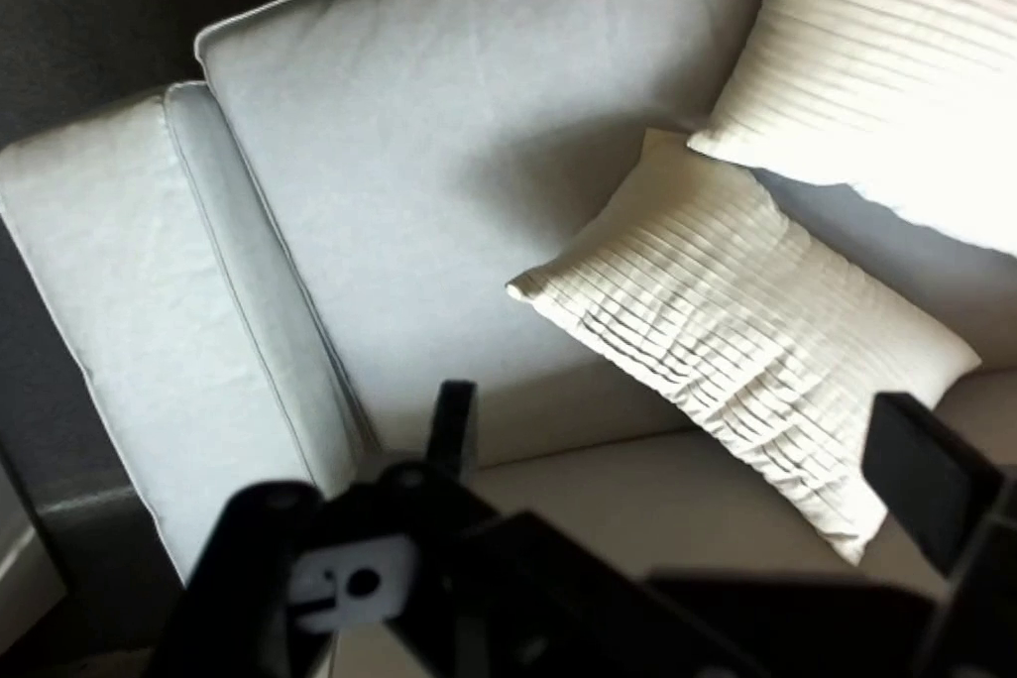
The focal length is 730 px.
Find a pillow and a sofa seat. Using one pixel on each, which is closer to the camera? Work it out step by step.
Pillow: at (695, 286), depth ≈ 67.0 cm
Sofa seat: at (668, 507), depth ≈ 77.3 cm
Compare the depths: 67.0 < 77.3
Answer: pillow
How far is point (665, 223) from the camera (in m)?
0.68
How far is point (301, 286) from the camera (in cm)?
87.8
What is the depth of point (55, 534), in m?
1.68
